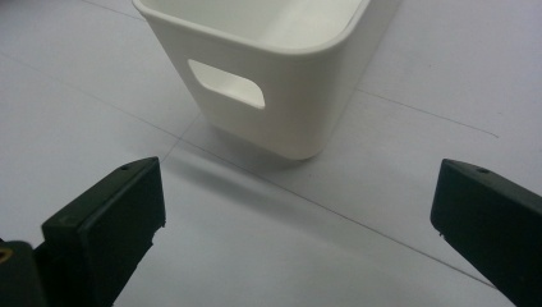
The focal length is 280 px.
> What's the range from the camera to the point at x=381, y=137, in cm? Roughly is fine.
Approximately 19cm.
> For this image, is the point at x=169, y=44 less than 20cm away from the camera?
yes
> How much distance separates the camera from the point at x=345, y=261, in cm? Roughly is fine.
The camera is 15cm from the point at x=345, y=261.
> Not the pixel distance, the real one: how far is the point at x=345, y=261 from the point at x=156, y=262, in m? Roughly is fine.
I get 0.11m.
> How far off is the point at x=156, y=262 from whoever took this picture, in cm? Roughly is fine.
It's about 16cm away.
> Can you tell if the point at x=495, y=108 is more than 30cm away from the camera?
no
